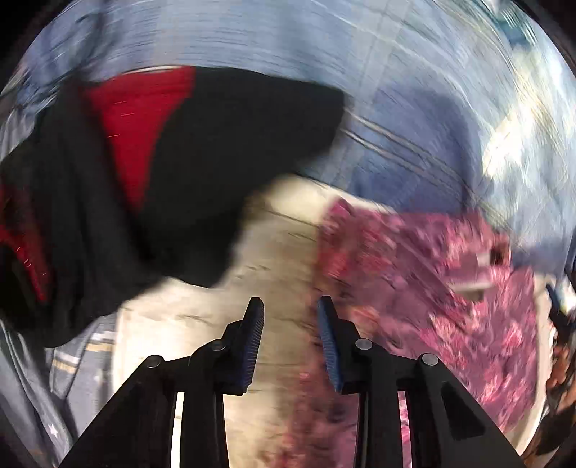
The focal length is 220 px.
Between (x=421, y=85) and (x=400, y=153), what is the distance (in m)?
0.062

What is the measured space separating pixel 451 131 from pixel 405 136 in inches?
2.28

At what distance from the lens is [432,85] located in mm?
111

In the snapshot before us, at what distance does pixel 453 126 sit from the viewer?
13.7 centimetres

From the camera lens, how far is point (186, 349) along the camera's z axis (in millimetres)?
143

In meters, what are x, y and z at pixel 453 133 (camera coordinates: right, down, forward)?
(0.150, -0.101, 0.141)

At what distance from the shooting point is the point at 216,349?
0.071 metres

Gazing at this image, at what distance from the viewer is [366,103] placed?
0.121 m

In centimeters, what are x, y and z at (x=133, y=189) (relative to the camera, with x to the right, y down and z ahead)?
(-10.9, -3.7, 12.4)

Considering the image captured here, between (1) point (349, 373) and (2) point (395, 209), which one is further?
(2) point (395, 209)

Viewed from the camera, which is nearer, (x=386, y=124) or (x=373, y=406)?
(x=373, y=406)

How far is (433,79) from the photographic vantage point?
0.351ft

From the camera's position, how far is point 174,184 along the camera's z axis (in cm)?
13.1

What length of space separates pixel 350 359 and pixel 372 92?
154 millimetres

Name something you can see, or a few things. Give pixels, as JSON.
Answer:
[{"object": "cream leaf-print sheet", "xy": [274, 259]}]

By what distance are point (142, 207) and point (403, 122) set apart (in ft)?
0.660

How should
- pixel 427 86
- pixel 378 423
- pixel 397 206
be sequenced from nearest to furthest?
pixel 378 423 < pixel 427 86 < pixel 397 206

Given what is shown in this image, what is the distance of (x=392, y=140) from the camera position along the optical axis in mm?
143
